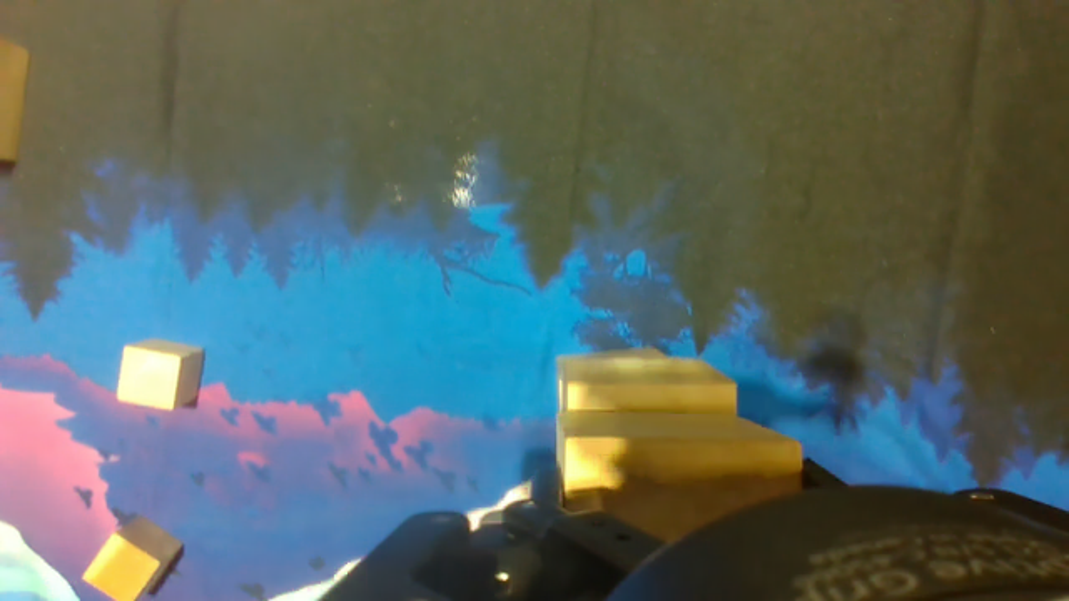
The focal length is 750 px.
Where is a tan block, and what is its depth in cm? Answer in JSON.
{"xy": [12, 52], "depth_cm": 39.7}
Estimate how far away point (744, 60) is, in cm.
42.6
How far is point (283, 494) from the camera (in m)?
0.43
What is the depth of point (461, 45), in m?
0.42
